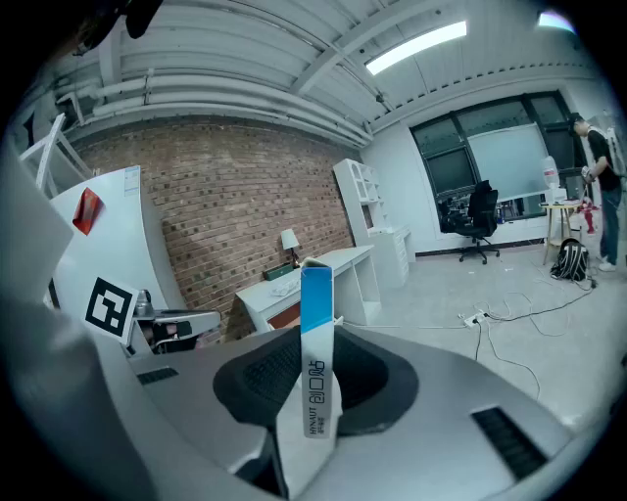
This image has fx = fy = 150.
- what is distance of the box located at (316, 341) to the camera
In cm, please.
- roughly 9.5 centimetres
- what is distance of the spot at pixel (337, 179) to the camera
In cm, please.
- roughly 222.5 centimetres
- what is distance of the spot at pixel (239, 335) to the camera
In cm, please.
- roughly 114.2 centimetres
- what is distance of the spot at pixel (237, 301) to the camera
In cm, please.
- roughly 118.2 centimetres
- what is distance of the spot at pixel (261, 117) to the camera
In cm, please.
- roughly 144.9 centimetres
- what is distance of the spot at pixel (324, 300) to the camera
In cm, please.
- roughly 9.9 centimetres
